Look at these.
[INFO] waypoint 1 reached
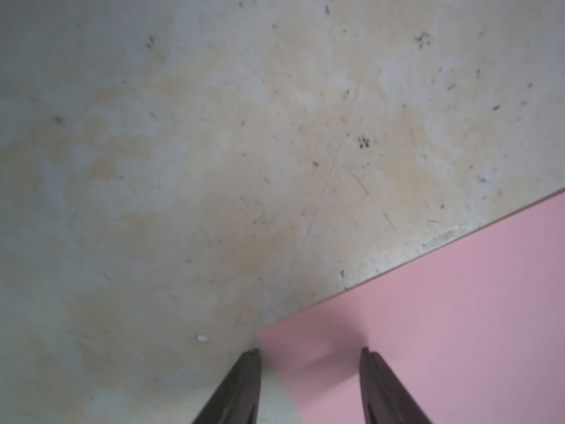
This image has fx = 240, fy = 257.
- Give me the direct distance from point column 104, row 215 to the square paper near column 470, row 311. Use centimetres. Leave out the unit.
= 13.8
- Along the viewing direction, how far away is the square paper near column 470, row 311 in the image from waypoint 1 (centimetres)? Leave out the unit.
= 8.6
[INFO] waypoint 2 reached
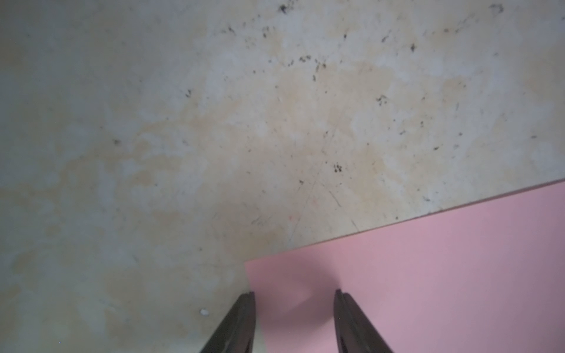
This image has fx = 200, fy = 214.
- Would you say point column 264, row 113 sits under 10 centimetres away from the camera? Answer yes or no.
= Yes
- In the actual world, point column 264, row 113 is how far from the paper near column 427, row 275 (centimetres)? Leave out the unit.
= 10.2
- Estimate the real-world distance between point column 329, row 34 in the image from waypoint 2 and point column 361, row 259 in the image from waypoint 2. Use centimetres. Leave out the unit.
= 9.1
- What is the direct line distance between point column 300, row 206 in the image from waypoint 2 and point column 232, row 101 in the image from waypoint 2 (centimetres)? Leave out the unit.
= 5.0
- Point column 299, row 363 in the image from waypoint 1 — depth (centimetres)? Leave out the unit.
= 9.2
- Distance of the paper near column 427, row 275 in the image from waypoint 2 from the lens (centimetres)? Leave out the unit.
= 9.3
